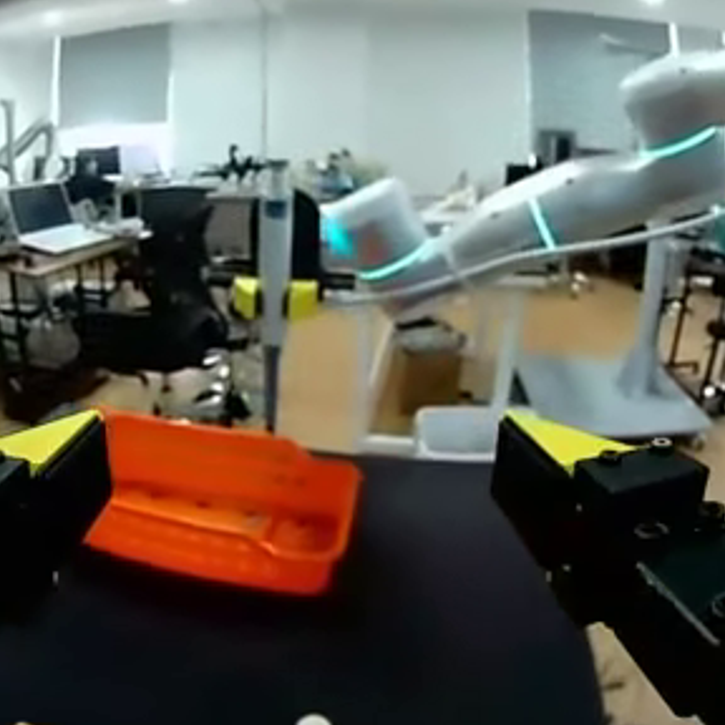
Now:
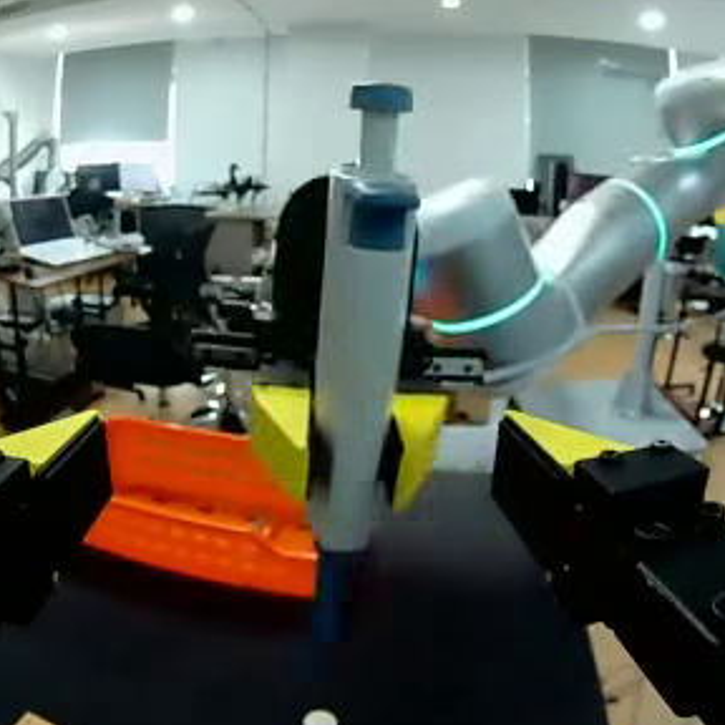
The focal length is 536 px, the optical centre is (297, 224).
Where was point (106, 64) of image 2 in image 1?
[103, 47]
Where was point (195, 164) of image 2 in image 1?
[195, 145]
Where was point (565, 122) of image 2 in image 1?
[566, 97]
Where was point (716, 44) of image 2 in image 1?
[718, 19]
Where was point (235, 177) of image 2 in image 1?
[235, 157]
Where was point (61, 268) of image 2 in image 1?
[61, 255]
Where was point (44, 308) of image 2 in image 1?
[45, 295]
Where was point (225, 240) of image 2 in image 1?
[226, 221]
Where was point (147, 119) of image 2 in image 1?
[145, 101]
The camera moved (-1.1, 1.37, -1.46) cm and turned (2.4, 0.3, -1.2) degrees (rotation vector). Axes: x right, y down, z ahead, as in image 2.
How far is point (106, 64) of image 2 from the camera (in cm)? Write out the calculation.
Same point in image 1: (103, 47)
Lens distortion: too large to triangulate
Depth by eye ≈ 578.4 cm
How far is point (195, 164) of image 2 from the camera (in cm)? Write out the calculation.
Same point in image 1: (195, 145)
Lens distortion: small
With the camera's turn undone = (195, 145) rotated by (-2.4, -0.3, 1.2) degrees = (194, 166)
Parallax in y = 166 - 164 = 2 px, too small to triangulate
Depth by eye ≈ 562.6 cm
